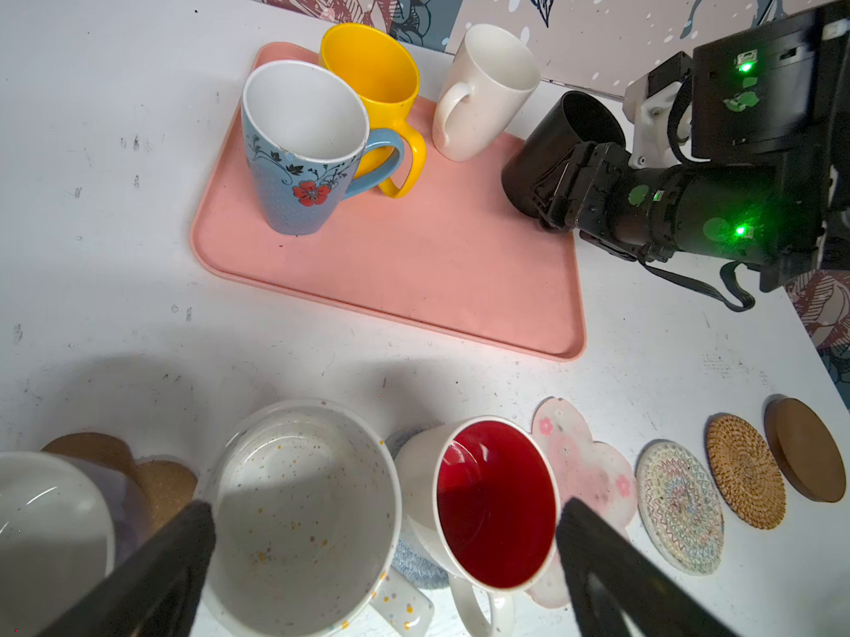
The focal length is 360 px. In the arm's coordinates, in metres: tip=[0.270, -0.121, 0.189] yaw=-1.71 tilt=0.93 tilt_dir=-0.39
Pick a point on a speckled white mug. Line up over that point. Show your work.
Speckled white mug: pixel (302, 494)
Spot straight below the gripper: (302, 499)
Error right in the picture ≈ 0.000 m
Error up in the picture ≈ 0.003 m
Picture right, in the arm's axes = (cos(yaw), sin(yaw)) = (cos(-1.71), sin(-1.71)) = (-0.139, -0.990)
Picture up, in the arm's axes = (-sin(yaw), cos(yaw)) = (0.990, -0.139)
Move = error right × picture right + error up × picture up = 0.000 × (-0.139, -0.990) + 0.003 × (0.990, -0.139) = (0.003, 0.000) m
New position = tip + move = (0.270, -0.121) + (0.003, 0.000) = (0.273, -0.121) m
Distance to move = √(0.003² + 0.000²) = 0.003 m
Already lined up (within 0.02 m)? 0.003 < 0.02, so yes
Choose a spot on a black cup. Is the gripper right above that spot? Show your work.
Black cup: pixel (550, 147)
Spot straight below the gripper: (302, 499)
Error right in the picture ≈ 0.212 m
Error up in the picture ≈ 0.292 m
Picture right, in the arm's axes = (cos(yaw), sin(yaw)) = (cos(-1.71), sin(-1.71)) = (-0.139, -0.990)
Picture up, in the arm's axes = (-sin(yaw), cos(yaw)) = (0.990, -0.139)
Move = error right × picture right + error up × picture up = 0.212 × (-0.139, -0.990) + 0.292 × (0.990, -0.139) = (0.260, -0.250) m
New position = tip + move = (0.270, -0.121) + (0.260, -0.250) = (0.530, -0.371) m
Distance to move = √(0.260² + (-0.250)²) = 0.361 m
Lined up (within 0.02 m)? 0.361 ≥ 0.02, so no
